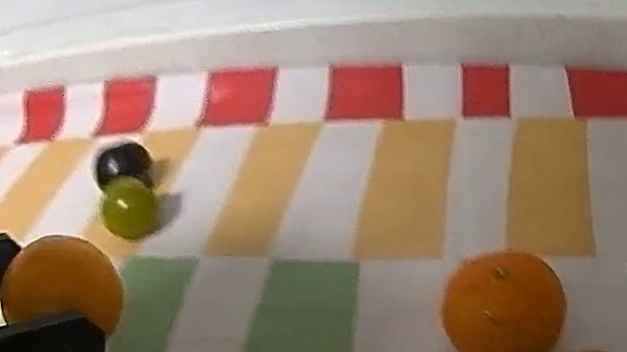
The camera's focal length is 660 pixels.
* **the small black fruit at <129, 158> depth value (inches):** 12.2
